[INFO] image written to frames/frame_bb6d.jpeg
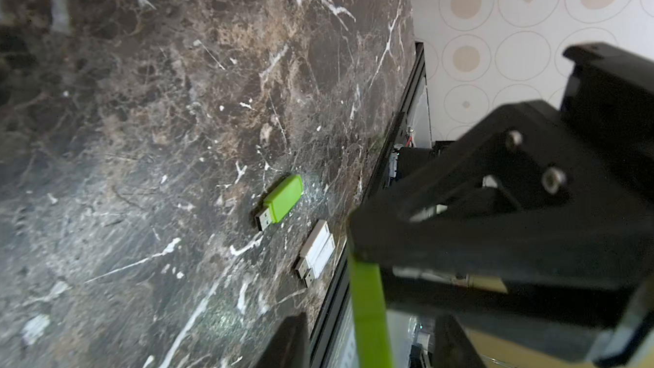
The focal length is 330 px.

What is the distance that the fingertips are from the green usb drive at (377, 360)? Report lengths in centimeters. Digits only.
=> 1.8
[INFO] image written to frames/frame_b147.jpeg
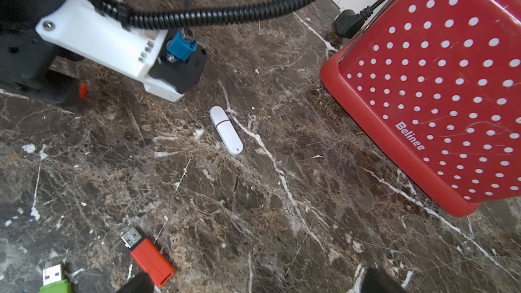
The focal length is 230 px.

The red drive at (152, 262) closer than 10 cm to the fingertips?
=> no
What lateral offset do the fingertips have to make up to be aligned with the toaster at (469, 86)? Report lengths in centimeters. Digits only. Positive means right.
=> 20.2
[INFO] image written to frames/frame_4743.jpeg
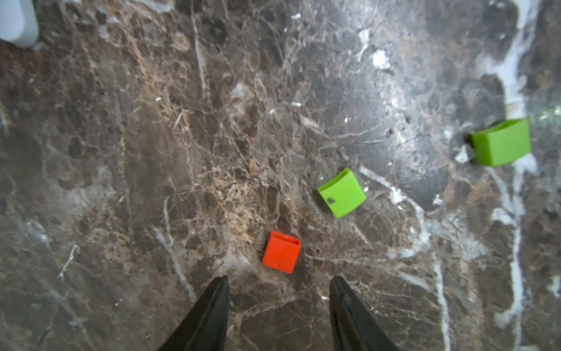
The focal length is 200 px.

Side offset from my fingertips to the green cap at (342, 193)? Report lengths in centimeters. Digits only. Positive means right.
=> 3.2
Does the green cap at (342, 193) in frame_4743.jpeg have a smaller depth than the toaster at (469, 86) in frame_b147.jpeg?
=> yes
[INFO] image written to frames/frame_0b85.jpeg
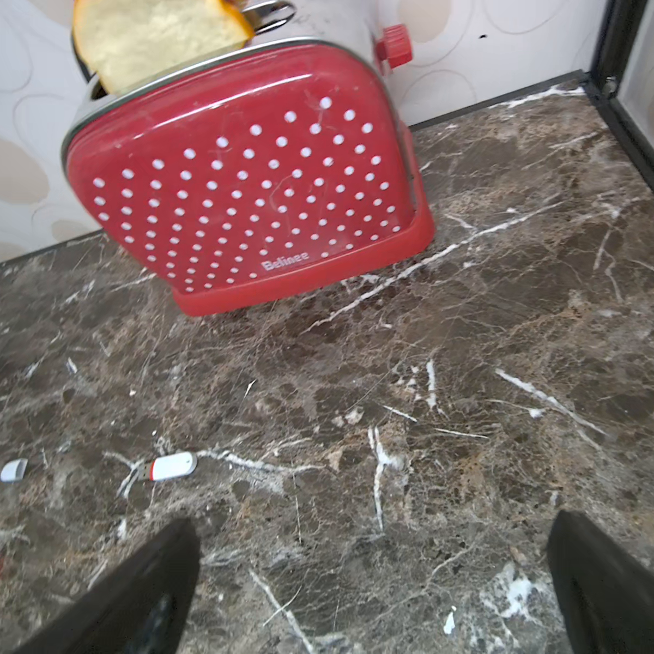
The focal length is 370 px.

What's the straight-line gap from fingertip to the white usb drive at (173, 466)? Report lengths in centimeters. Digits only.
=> 30.2
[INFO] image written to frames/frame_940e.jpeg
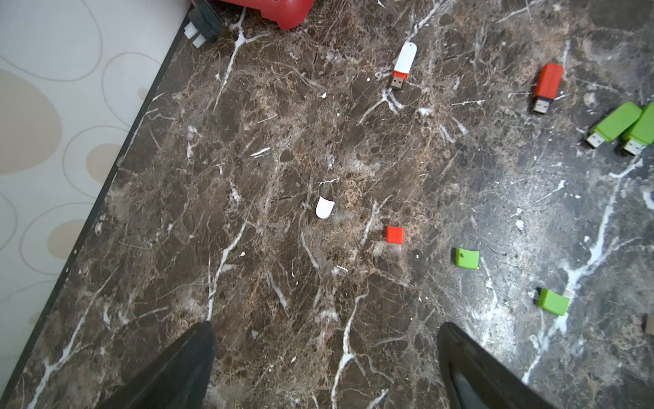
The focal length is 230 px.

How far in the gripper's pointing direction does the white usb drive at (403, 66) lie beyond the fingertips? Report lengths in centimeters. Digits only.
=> 24.7
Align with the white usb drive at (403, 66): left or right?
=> right
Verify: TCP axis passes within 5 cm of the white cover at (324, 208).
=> yes
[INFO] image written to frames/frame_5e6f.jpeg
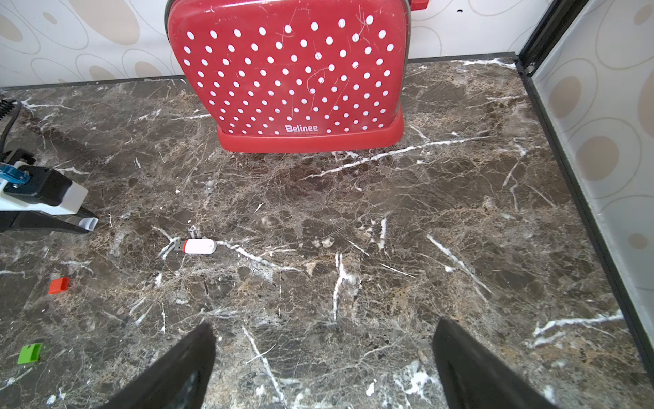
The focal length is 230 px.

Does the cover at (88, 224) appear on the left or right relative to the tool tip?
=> left
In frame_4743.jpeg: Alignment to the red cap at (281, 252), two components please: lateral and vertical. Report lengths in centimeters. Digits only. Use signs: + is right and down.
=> (0.2, -0.6)
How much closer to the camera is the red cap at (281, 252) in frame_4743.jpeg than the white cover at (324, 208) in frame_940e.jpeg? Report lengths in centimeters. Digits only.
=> 15.3
